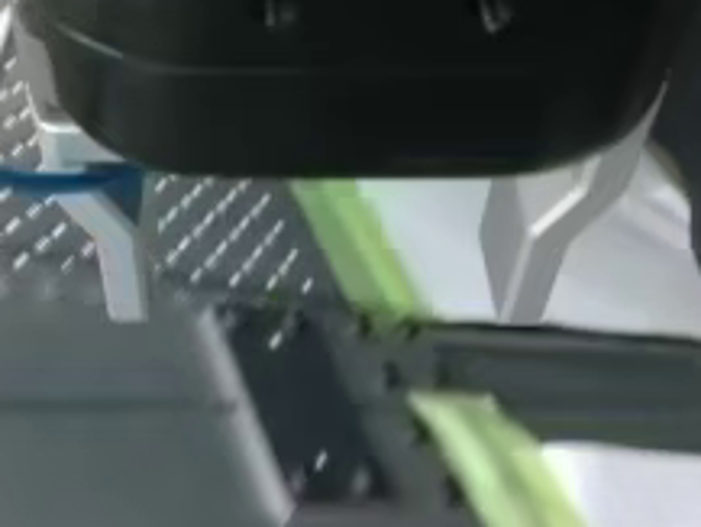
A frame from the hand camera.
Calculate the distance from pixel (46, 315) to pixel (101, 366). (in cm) approx 3.0 centimeters
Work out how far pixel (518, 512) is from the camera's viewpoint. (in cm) Depth: 41.4 centimeters.
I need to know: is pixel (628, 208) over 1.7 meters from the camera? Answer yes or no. no
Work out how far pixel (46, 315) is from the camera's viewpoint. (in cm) 36.3 centimeters or so.
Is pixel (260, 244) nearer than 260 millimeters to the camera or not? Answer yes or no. no
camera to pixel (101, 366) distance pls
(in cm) I'd estimate 35.9 centimeters.
